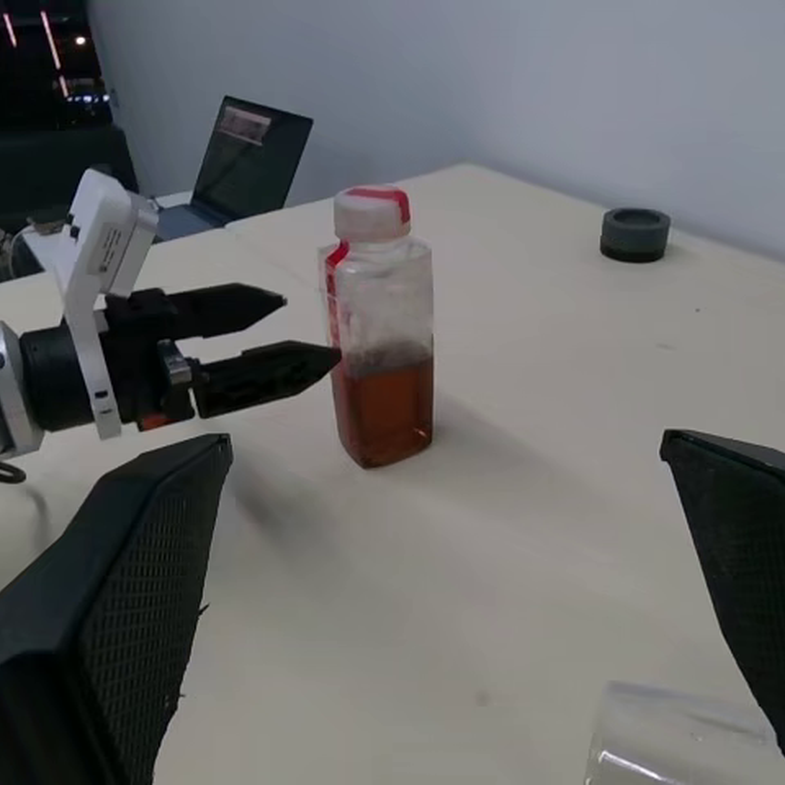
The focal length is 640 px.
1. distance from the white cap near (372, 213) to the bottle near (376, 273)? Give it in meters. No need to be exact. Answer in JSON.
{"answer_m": 0.03}
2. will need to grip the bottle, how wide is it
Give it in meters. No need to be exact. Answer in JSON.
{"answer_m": 0.06}
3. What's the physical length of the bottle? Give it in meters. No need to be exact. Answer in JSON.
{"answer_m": 0.16}
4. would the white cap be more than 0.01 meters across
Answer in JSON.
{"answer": true}
